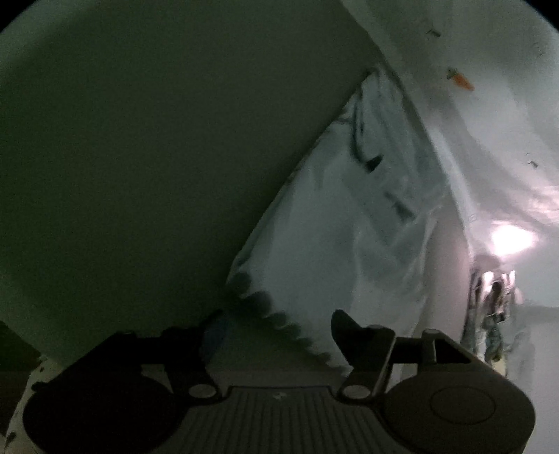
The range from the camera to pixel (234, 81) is twenty centimetres.
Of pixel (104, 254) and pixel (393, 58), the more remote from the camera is pixel (393, 58).
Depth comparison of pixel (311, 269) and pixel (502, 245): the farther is pixel (502, 245).
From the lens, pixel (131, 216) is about fifteen centimetres away.
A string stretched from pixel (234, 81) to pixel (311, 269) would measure nineteen centimetres.
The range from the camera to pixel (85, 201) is thirteen centimetres.
